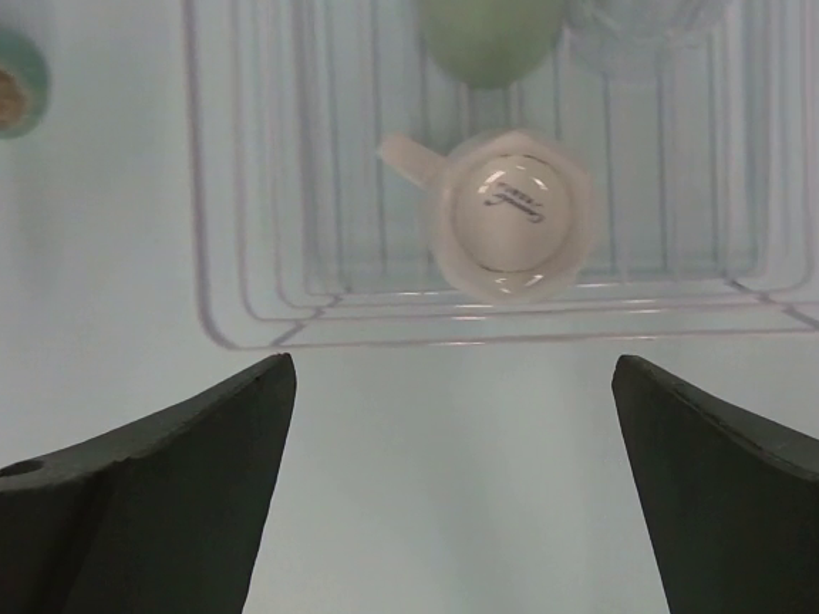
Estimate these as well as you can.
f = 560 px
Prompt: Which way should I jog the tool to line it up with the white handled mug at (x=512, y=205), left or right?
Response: Right

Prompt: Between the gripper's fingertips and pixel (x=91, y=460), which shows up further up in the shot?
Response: The gripper's fingertips

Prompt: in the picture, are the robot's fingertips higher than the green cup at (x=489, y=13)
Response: No

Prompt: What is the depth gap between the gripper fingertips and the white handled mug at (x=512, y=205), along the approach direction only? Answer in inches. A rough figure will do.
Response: 3 inches

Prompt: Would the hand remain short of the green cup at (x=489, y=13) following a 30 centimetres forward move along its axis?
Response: No

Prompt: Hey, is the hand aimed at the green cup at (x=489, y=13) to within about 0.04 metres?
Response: Yes

